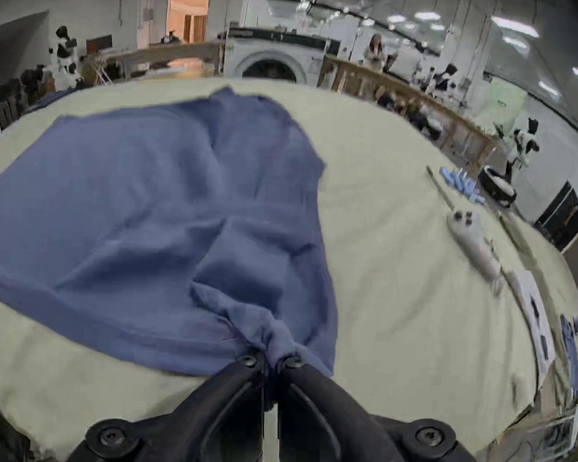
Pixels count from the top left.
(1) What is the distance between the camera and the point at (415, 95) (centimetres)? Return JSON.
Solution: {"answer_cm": 116.0}
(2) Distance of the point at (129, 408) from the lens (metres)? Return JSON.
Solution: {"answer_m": 0.080}
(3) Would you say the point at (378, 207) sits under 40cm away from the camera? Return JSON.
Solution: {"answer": true}
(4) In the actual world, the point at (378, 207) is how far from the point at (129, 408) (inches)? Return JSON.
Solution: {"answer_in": 12.7}
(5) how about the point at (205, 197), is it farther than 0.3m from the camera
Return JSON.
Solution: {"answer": false}
